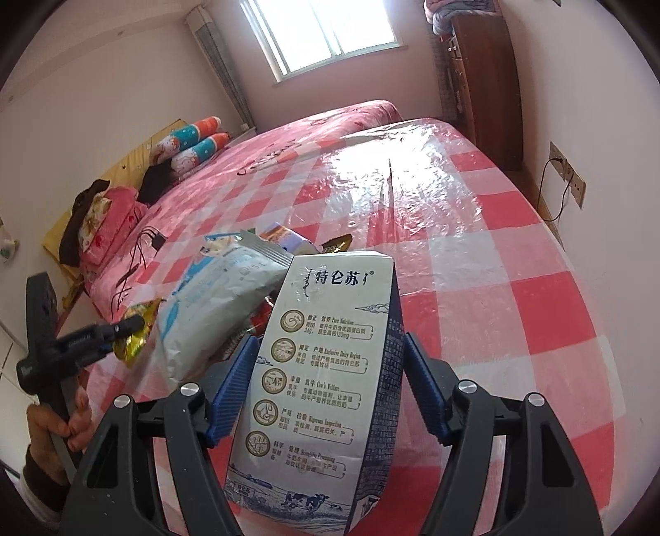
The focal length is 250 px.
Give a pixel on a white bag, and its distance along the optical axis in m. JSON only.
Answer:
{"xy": [222, 306], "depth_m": 0.159}

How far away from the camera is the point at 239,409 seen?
89 mm

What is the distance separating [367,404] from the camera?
3.13 inches

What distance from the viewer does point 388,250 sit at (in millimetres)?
214

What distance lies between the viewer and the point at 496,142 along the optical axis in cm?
108.6

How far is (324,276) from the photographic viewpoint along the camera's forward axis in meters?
0.12

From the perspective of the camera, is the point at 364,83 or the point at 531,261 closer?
the point at 531,261

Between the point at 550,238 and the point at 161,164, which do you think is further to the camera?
the point at 161,164

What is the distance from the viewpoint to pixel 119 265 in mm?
1015

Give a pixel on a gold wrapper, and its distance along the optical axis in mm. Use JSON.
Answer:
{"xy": [335, 243], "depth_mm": 225}

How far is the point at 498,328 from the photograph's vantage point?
13.0cm

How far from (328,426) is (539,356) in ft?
0.41

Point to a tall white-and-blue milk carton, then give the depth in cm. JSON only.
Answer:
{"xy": [326, 370], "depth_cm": 9.1}

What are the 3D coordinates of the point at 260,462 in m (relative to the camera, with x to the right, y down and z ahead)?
(-0.028, 0.073, 0.075)

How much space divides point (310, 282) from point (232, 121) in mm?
3368

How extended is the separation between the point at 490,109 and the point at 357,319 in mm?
1519

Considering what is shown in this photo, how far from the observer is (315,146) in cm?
50.3

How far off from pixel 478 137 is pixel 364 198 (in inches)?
52.77

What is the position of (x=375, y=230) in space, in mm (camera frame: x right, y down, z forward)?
(41, -41, 239)

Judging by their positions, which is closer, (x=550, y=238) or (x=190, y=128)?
(x=550, y=238)
